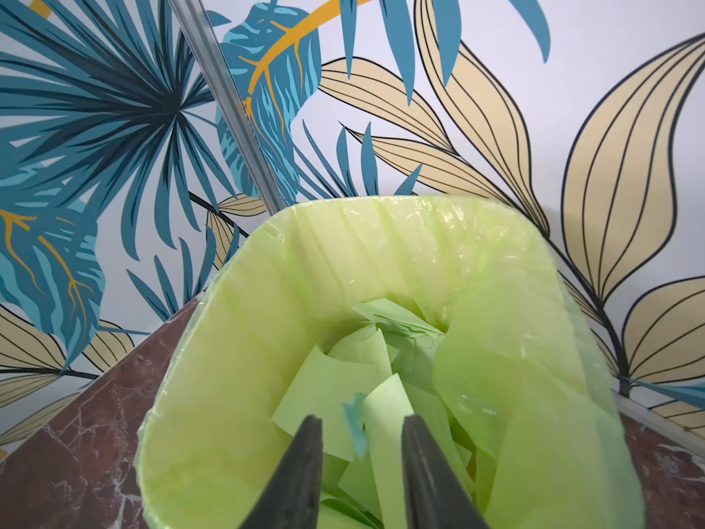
**Question:** How much more remote from the camera is the spot at pixel x=70, y=281 than the spot at pixel x=616, y=277?
Options: 192 mm | 116 mm | 70 mm
**Answer:** 192 mm

**Question:** Assess if the spot at pixel x=385, y=314 is at a larger distance from the camera than the spot at pixel x=525, y=327.
Options: Yes | No
**Answer:** Yes

**Question:** what depth is the spot at pixel x=545, y=279 at
Options: 236 mm | 157 mm | 105 mm
**Answer:** 157 mm

**Question:** How far off is the spot at pixel x=397, y=456 from whoever took this picture?
Options: 128 mm | 82 mm | 52 mm | 200 mm
**Answer:** 200 mm

**Question:** How far back from the lens is the spot at pixel x=267, y=277?
Options: 770 mm | 243 mm | 433 mm | 1369 mm
**Answer:** 243 mm

